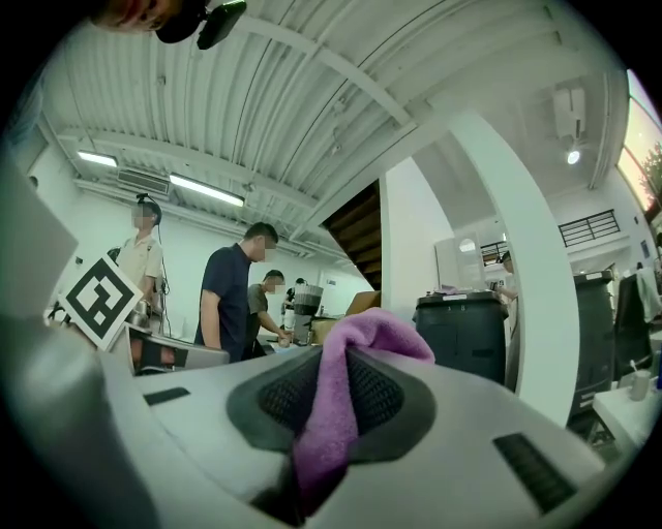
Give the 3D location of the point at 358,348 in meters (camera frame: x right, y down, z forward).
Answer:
(0.017, 0.054, 0.099)

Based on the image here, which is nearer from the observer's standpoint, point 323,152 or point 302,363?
point 302,363

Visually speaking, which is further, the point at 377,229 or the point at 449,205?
the point at 449,205

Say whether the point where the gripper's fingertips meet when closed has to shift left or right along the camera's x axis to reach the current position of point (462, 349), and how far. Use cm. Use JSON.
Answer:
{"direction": "right", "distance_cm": 70.3}

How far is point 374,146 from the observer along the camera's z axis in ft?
4.468

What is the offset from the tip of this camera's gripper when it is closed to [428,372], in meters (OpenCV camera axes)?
(0.053, -0.003, -0.046)

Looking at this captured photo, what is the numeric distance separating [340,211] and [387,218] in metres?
1.303

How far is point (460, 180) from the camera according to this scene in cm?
241.7

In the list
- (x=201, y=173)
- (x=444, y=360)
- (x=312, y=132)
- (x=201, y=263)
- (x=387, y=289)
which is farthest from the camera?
(x=201, y=263)

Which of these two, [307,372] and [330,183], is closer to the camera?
[307,372]

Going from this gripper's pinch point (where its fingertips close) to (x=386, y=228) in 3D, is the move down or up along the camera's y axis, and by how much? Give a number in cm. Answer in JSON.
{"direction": "up", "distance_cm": 40.9}

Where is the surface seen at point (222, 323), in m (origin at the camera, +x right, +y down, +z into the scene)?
(-0.556, 0.276, 0.667)

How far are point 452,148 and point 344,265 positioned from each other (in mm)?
3657

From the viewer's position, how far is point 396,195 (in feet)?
5.020

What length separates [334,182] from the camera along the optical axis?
1.949m

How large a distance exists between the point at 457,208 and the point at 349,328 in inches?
174.20

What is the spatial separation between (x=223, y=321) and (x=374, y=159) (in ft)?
6.070

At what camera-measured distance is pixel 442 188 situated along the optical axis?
8.909ft

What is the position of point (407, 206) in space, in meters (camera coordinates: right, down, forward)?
(0.845, -0.724, 1.630)

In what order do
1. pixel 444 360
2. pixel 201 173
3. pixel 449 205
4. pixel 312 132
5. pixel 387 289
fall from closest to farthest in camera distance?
pixel 444 360, pixel 387 289, pixel 312 132, pixel 201 173, pixel 449 205

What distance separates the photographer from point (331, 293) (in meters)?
4.139

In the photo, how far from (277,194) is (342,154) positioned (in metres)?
1.099

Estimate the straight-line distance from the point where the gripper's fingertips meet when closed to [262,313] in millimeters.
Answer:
1316

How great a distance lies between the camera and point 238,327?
0.723 m

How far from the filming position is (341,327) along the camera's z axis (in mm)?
107

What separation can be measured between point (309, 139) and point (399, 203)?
1234 millimetres

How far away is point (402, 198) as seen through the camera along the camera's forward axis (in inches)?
63.52
